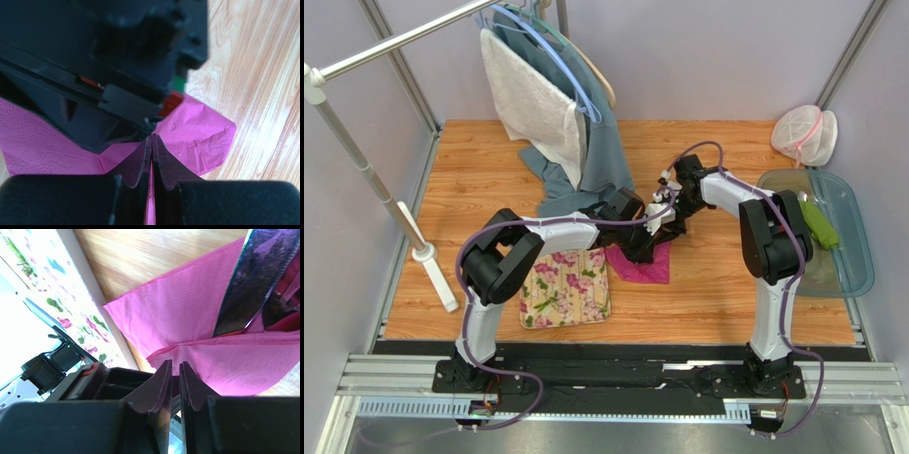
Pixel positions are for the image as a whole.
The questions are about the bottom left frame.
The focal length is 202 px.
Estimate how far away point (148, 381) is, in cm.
10.2
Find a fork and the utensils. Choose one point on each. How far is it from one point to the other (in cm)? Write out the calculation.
Fork: pixel (281, 306), depth ~ 9.4 cm
Utensils: pixel (260, 276), depth ~ 8.9 cm
Offset across the image ~ 1.7 cm
Depth offset = 9.4 - 8.9 = 0.5 cm
Distance = sqrt(offset across the image**2 + depth offset**2) = sqrt(1.7**2 + 0.5**2) = 1.8 cm
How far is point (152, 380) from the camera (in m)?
0.103
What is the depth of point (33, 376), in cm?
46.9
